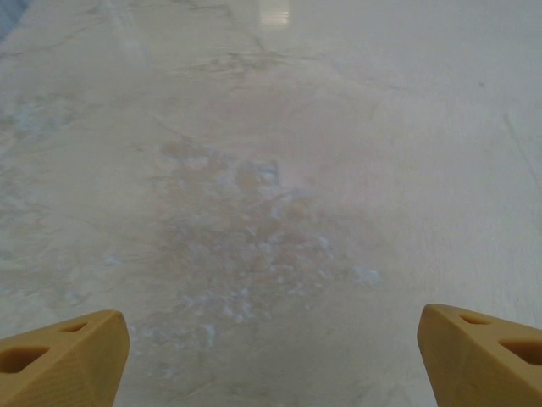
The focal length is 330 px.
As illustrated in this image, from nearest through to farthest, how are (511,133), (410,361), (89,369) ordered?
1. (89,369)
2. (410,361)
3. (511,133)

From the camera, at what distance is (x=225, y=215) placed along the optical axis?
0.596ft

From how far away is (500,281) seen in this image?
161 mm

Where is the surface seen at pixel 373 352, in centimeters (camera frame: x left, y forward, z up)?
(-4.8, 14.8, -6.8)

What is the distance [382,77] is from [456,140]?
0.218 feet

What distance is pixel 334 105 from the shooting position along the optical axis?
0.22 meters

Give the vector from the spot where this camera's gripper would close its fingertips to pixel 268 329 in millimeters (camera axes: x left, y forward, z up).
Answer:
(0, 60, -25)

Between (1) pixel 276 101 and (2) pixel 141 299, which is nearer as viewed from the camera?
(2) pixel 141 299

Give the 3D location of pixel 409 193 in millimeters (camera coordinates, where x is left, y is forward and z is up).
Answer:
(-80, 185, 4)

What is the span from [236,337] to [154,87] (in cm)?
17.4

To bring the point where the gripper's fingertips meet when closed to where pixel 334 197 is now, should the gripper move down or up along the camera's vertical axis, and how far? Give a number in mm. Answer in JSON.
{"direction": "up", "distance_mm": 37}

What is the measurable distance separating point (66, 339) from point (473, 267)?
0.17m

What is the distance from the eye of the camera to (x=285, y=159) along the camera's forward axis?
19.8cm

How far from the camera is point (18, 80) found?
0.24 metres

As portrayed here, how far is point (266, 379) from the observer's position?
0.14 m

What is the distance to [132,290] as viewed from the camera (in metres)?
0.16

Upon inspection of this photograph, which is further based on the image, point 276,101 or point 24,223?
point 276,101

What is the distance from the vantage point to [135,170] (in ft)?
0.65

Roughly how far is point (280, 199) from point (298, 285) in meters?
0.05

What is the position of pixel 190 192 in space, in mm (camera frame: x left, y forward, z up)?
(44, 189, 5)

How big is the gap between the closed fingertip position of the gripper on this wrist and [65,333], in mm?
51

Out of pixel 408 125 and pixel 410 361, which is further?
pixel 408 125

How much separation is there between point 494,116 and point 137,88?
0.784 feet

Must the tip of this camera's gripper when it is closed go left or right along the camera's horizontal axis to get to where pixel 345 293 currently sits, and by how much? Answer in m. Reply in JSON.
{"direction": "right", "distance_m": 0.037}

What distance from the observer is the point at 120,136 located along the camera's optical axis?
0.689 ft

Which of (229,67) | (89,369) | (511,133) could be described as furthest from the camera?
(229,67)

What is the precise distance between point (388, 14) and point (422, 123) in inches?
4.42
